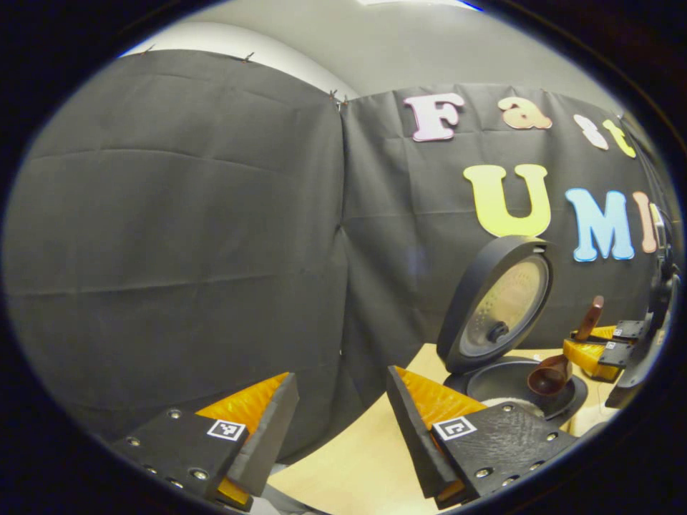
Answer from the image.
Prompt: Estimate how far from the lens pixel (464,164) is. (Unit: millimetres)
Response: 766 millimetres

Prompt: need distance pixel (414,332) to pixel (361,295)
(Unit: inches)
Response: 11.3 inches

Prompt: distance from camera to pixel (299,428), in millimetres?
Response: 705 millimetres

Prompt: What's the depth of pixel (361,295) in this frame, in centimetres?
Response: 95.0 centimetres

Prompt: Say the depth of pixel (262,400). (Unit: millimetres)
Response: 101 millimetres

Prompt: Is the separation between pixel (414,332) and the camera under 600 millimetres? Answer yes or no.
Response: no

